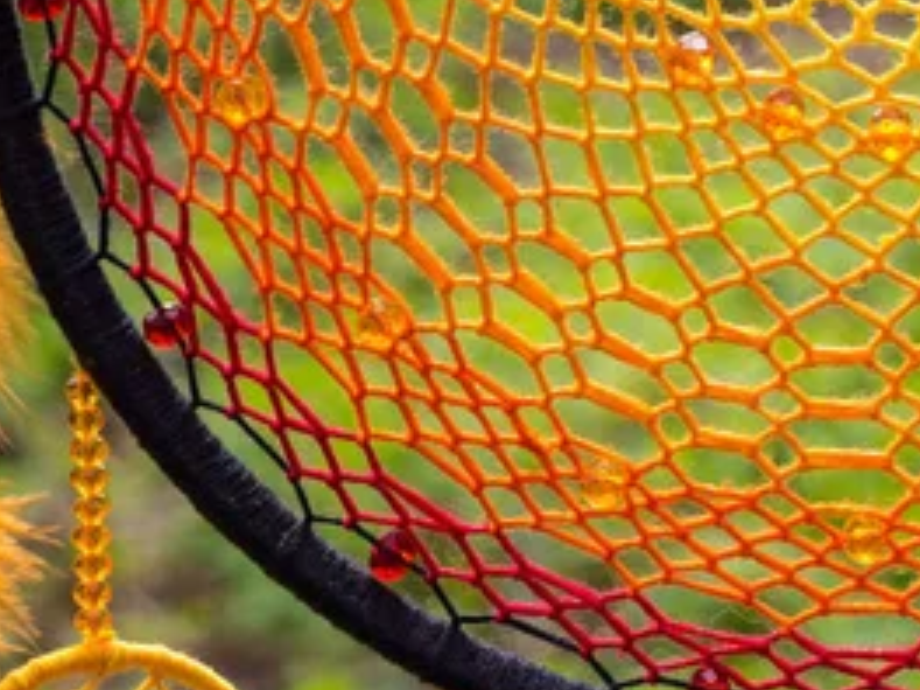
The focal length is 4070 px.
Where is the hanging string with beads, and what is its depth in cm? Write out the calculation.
Position in the image: (89, 513)
Endpoints: (78, 369), (96, 642)
Size in pixels = √((96 - 78)² + (642 - 369)²) = 274 px
Physical size ≈ 3.1 cm
Distance from the camera = focal length × physical size / size in pixels = 4070 × 3.1 / 274 = 46.0 cm
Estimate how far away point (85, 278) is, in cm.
45.3
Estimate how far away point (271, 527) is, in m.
0.452
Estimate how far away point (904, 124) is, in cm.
46.1
